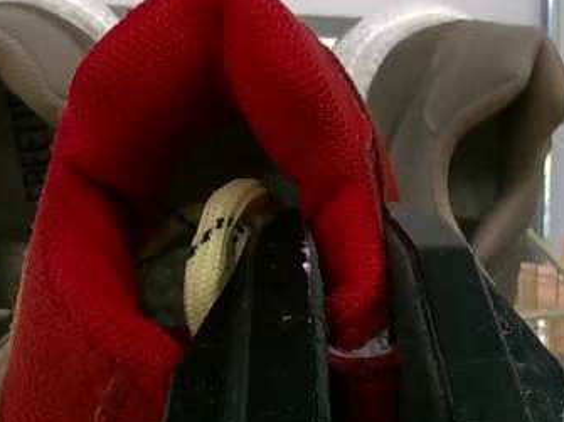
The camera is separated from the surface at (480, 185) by 236 mm.
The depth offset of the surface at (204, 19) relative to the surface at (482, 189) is -152 mm.
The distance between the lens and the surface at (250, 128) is 94 mm.
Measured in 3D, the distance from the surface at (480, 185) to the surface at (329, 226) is 167 mm.
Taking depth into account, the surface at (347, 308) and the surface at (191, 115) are 36 mm apart.
